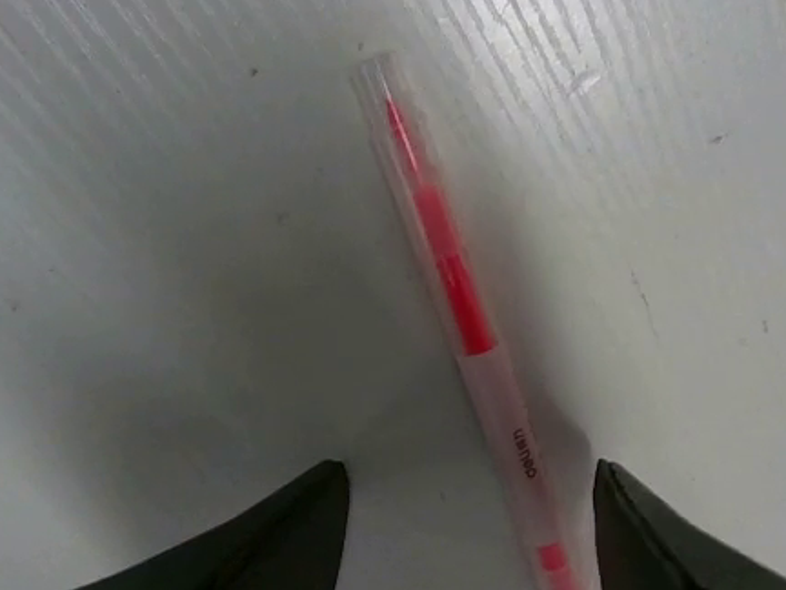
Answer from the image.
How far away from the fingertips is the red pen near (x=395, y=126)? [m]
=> 0.070 m
